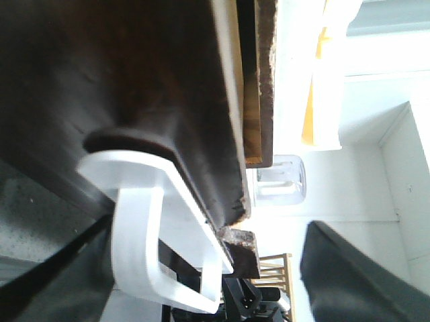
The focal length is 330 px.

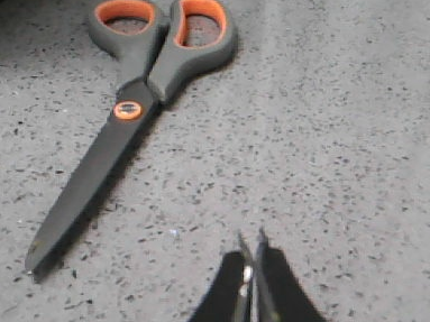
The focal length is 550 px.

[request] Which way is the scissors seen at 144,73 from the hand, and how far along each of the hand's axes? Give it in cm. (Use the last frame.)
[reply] 4.8 centimeters left, 1.2 centimeters up and 14.3 centimeters forward to reach the scissors seen at 144,73.
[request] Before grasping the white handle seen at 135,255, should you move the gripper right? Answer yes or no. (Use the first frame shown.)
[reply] no
